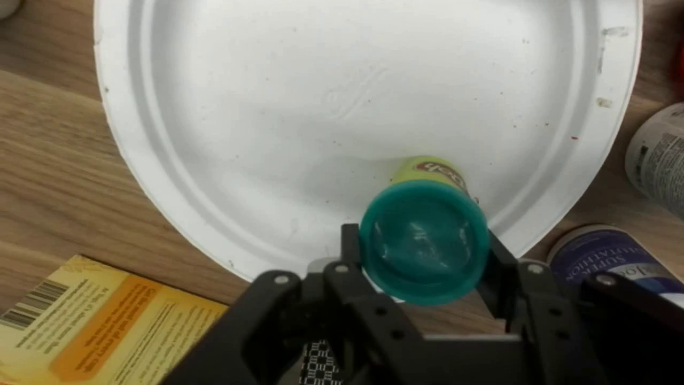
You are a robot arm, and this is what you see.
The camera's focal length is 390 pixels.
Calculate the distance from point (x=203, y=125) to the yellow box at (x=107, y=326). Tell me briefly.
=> Looks like 11.5 cm.
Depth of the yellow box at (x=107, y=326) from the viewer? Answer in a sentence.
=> The yellow box at (x=107, y=326) sits about 20.1 cm away.
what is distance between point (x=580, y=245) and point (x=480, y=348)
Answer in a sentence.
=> It comes to 12.9 cm.
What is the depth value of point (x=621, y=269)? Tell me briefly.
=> About 16.7 cm from the camera.
